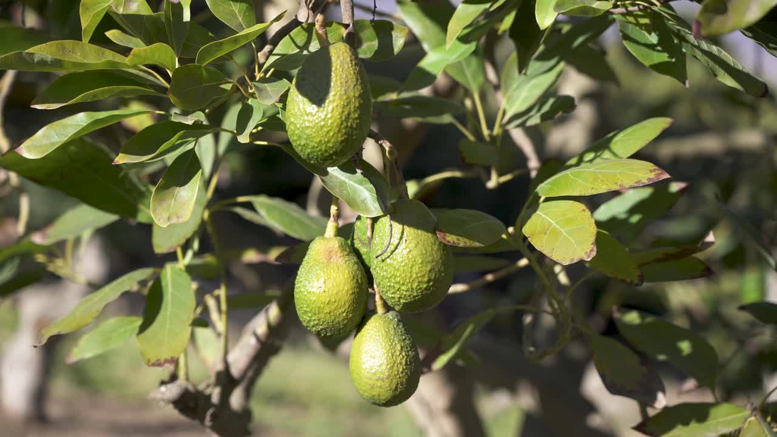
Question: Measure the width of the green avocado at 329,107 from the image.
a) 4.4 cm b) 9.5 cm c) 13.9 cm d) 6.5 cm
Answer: d) 6.5 cm

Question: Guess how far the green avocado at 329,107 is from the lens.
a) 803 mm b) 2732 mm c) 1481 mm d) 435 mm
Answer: a) 803 mm

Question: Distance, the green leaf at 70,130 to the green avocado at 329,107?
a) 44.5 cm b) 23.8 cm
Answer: b) 23.8 cm

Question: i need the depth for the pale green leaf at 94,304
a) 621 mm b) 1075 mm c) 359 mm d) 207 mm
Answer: b) 1075 mm

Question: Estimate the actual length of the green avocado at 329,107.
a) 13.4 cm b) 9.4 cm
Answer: b) 9.4 cm

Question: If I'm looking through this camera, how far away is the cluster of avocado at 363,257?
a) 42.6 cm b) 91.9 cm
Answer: b) 91.9 cm

